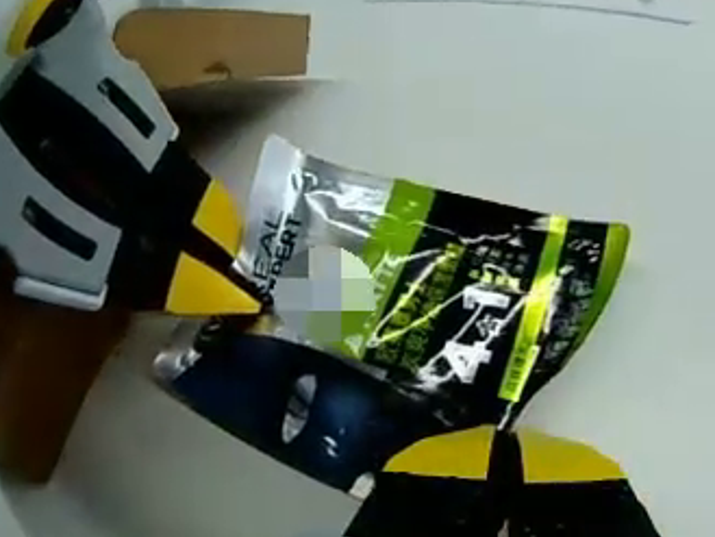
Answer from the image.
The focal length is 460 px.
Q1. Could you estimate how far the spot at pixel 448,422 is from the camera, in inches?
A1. Looks like 5.3 inches.

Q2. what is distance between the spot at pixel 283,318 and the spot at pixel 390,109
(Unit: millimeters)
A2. Around 143 millimeters.

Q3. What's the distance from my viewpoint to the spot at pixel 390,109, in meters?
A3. 0.253 meters, roughly.

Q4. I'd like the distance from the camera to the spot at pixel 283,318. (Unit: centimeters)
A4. Approximately 17.2 centimeters.

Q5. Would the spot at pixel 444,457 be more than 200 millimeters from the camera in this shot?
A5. No.

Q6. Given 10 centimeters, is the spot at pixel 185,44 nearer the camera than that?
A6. No.

